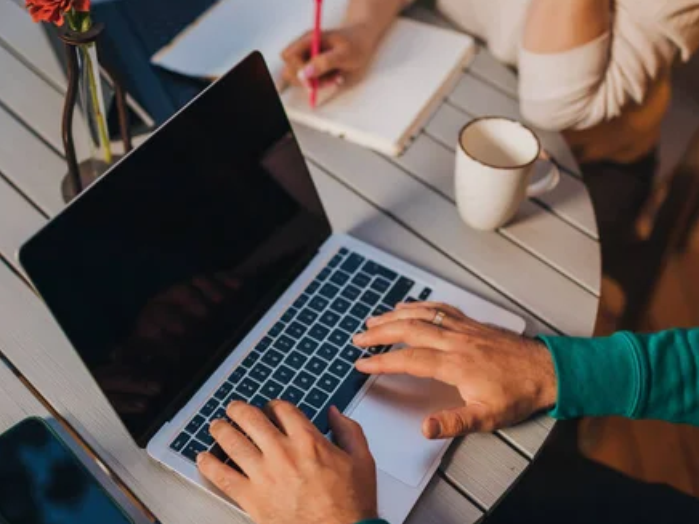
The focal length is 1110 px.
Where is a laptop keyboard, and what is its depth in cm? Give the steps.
Position in the image: (308, 348)
Opposite edges: (186, 457), (391, 271)
Apparent size = √((391 - 186)² + (457 - 271)²) = 277 px
Physical size ≈ 21.5 cm
Depth = focal length × physical size / apparent size = 1110 × 21.5 / 277 = 86.2 cm
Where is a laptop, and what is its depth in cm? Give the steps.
Position in the image: (236, 289)
Opposite edges: (96, 183), (443, 452)
Apparent size = √((443 - 96)² + (452 - 183)²) = 439 px
Physical size ≈ 33.0 cm
Depth = focal length × physical size / apparent size = 1110 × 33.0 / 439 = 83.4 cm
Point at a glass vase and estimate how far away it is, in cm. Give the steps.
Position in the image: (90, 112)
Opposite edges: (85, 31), (85, 186)
Apparent size = 186 - 31 = 155 px
Physical size ≈ 12.8 cm
Depth = focal length × physical size / apparent size = 1110 × 12.8 / 155 = 91.7 cm
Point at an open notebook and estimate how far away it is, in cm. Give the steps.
Position in the image: (353, 106)
Opposite edges: (186, 29), (446, 93)
Apparent size = √((446 - 186)² + (93 - 29)²) = 268 px
Physical size ≈ 25.8 cm
Depth = focal length × physical size / apparent size = 1110 × 25.8 / 268 = 106.9 cm
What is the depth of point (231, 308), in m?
0.854
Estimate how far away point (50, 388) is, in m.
0.842
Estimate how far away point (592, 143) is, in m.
1.135
